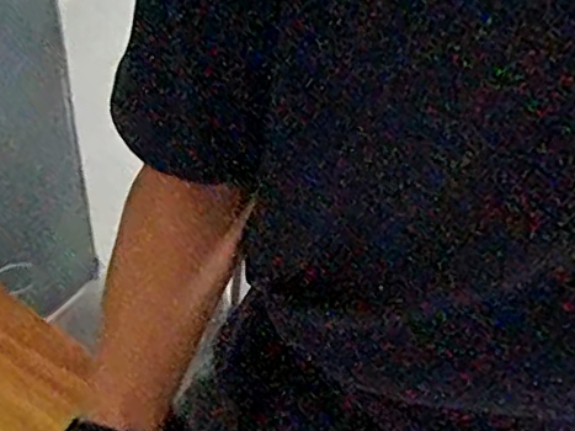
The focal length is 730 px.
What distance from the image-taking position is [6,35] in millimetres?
994

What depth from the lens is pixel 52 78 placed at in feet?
3.85

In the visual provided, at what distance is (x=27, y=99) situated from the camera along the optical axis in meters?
1.14

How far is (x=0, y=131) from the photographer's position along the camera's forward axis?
1.11 metres

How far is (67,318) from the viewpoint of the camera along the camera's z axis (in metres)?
1.14

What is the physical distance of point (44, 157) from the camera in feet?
4.07

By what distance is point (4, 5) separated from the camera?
95.3 centimetres

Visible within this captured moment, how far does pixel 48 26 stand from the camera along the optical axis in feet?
3.59
